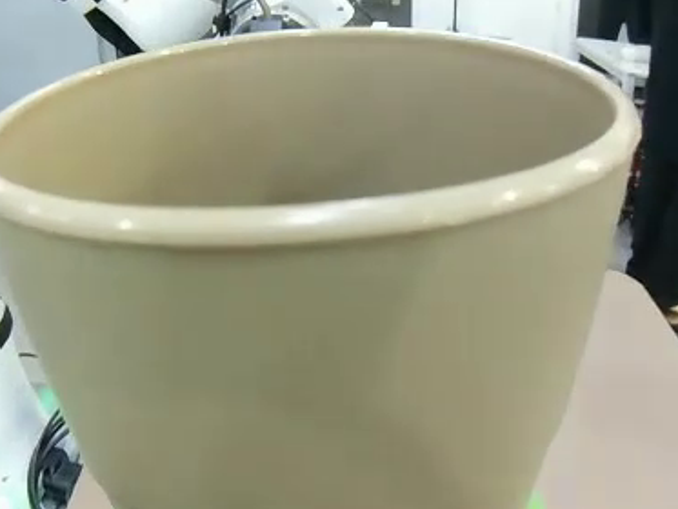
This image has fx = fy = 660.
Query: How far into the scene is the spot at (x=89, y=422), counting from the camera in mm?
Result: 71 millimetres.
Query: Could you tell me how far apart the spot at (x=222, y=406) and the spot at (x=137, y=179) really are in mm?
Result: 59 millimetres.
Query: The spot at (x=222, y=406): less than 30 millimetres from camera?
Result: No.
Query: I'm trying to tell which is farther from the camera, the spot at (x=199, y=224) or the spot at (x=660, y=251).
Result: The spot at (x=660, y=251).
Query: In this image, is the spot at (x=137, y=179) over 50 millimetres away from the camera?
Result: Yes.
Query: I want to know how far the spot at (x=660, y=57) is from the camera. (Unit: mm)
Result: 1804 millimetres.
